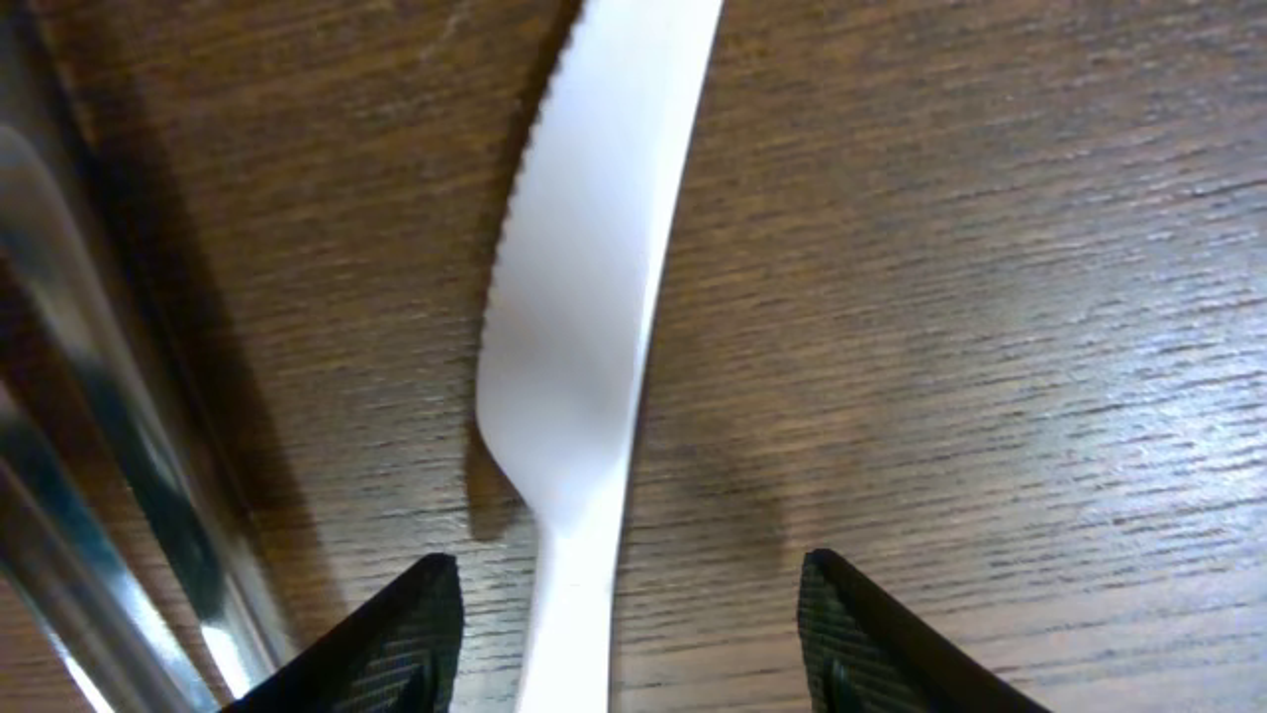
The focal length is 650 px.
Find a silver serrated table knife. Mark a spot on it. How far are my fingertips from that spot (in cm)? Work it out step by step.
Where the fingertips would meet: pixel (629, 585), depth ≈ 9.5 cm
Silver serrated table knife: pixel (575, 288), depth ≈ 8.7 cm
Ahead = object depth - fingertip depth = 8.7 - 9.5 = -0.8 cm
Right of the fingertips ≈ -0.7 cm
Down from the fingertips ≈ -4.3 cm
Total distance = √(ahead² + right² + down²) = √((-0.8)² + (-0.7)² + (-4.3)²) = 4.4 cm
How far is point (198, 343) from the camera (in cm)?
9.3
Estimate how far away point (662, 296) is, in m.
0.087
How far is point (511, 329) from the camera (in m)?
0.090
